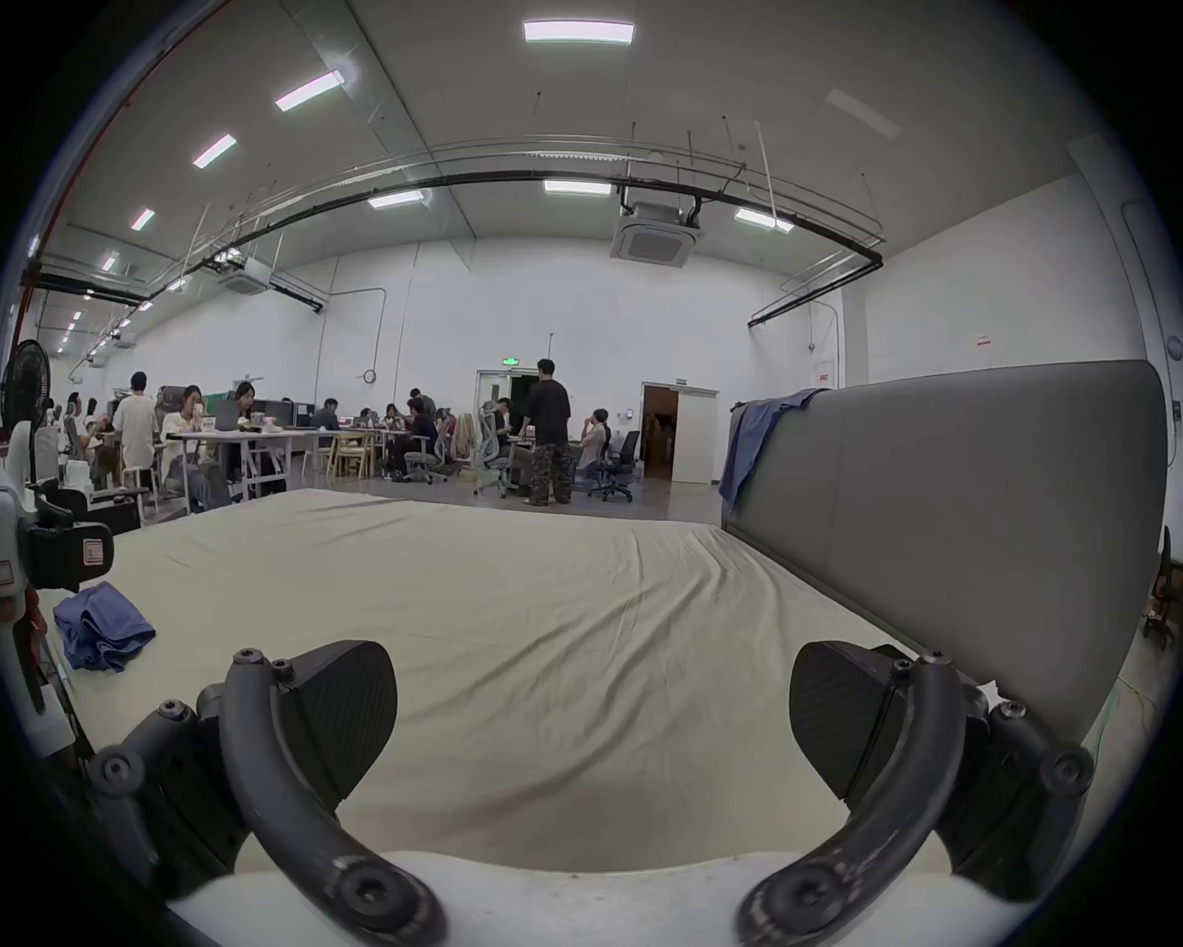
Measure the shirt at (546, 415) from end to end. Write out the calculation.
Physical span ≈ 75.2 cm
Edge pixels: (546, 444), (548, 379)
Apparent span = √((548 − 546)² + (444 − 379)²) = 65 px
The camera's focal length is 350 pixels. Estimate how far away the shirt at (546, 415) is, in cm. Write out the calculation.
Depth = focal length × physical span ÷ apparent span = 350 × 75.2 ÷ 65 = 404.9 cm
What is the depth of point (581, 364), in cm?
715.6
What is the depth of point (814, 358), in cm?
708.2
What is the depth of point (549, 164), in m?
4.120
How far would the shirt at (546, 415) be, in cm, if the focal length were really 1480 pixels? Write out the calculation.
Depth = focal length × physical span ÷ apparent span = 1480 × 75.2 ÷ 65 = 1712.2 cm
